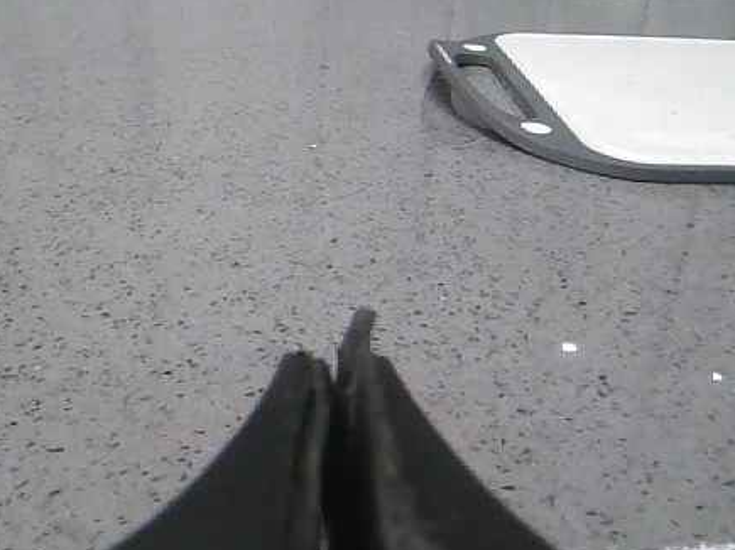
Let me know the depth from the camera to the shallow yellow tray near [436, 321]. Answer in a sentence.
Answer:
This photo doesn't show any shallow yellow tray.
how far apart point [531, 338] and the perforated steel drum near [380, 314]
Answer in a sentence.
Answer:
I can't tell, because I don't see any perforated steel drum.
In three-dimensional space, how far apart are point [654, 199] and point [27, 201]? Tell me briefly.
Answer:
Around 263 millimetres, point to point.
